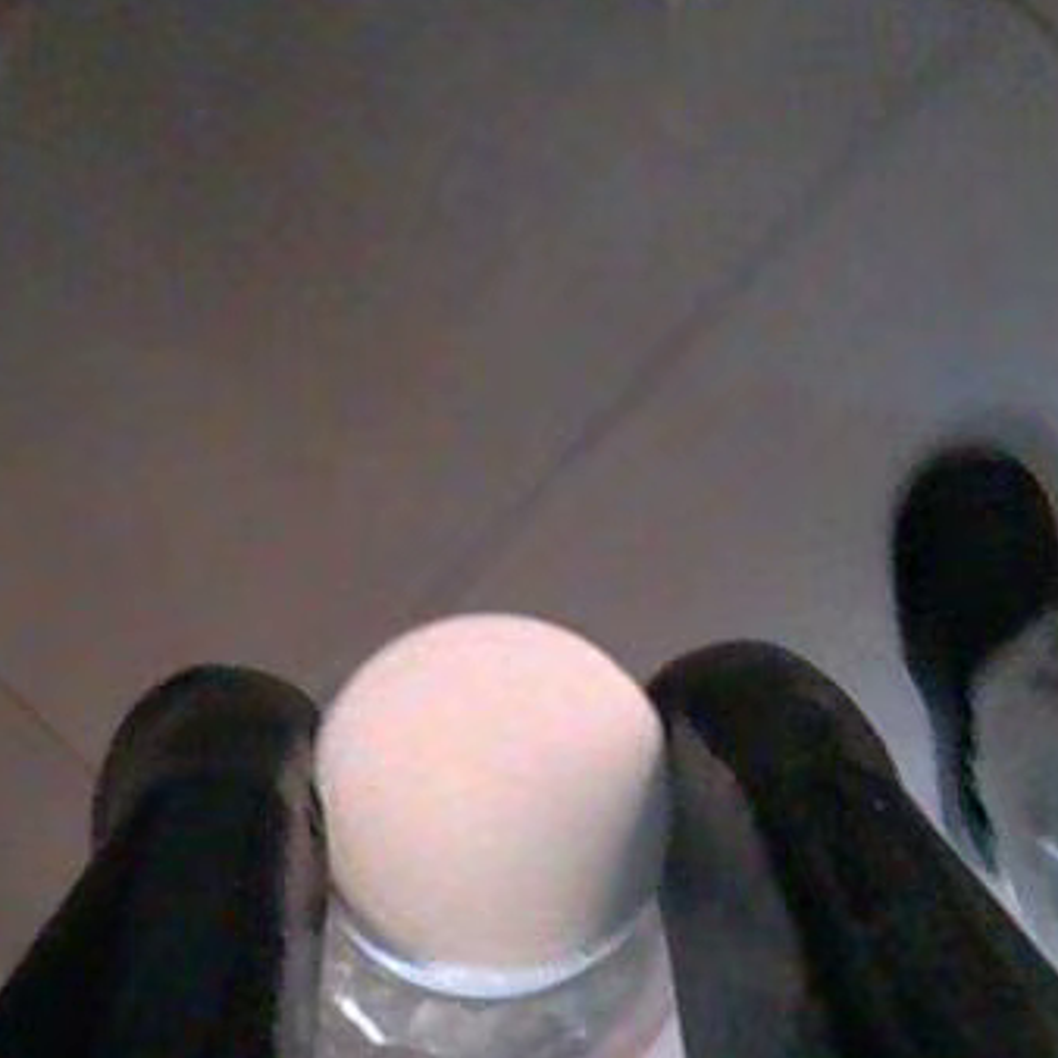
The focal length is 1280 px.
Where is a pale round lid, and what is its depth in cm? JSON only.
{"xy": [486, 752], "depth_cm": 9.0}
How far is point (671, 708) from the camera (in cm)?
9.5
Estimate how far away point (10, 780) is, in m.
0.771
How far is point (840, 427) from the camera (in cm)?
58.7
